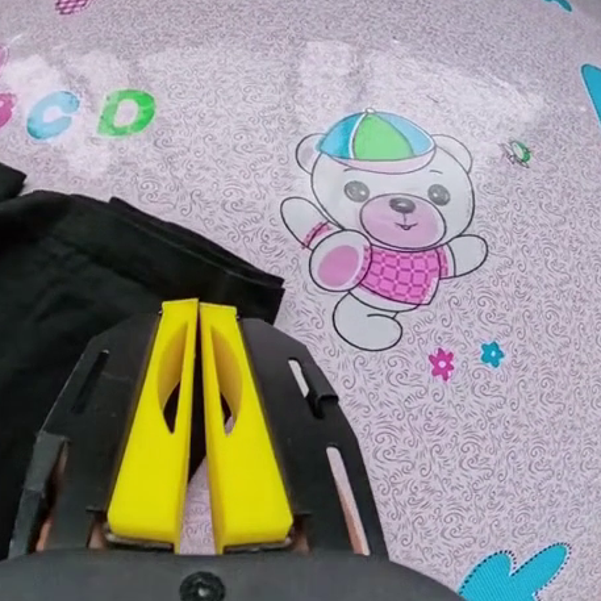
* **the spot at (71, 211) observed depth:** 18.9 cm
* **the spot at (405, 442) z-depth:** 20.3 cm
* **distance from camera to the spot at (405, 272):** 22.2 cm
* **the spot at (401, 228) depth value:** 22.7 cm
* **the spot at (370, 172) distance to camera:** 23.2 cm
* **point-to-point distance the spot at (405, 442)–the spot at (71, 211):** 24.2 cm
